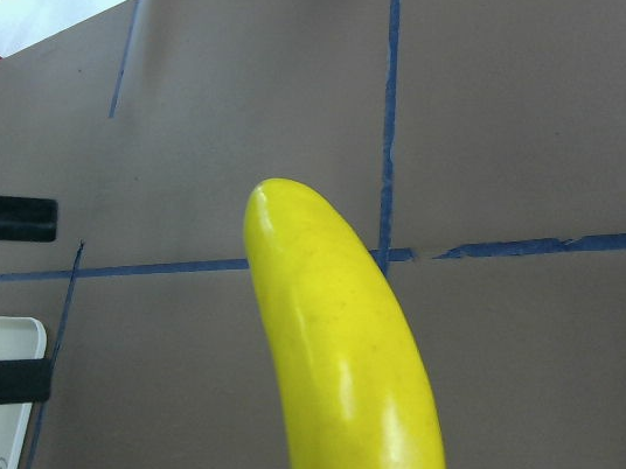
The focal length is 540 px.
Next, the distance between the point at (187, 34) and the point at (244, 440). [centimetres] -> 47.4 cm.
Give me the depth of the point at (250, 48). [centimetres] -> 58.2 cm.
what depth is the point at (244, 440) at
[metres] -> 0.441 m.
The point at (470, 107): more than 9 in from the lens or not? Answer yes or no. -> Yes.
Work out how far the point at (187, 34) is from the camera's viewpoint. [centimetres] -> 65.5 cm.
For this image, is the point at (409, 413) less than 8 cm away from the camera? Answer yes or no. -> No.
